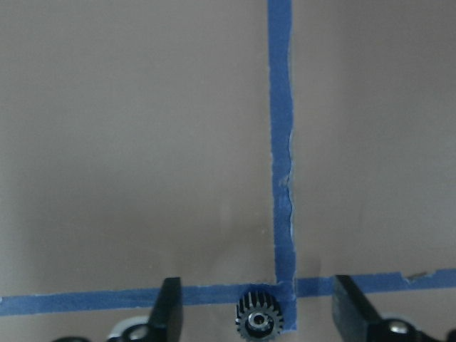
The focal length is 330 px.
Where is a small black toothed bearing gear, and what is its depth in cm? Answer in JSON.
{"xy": [258, 320], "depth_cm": 15.5}
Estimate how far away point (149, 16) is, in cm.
13.5
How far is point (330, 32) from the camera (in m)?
0.136
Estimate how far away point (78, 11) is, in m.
0.134
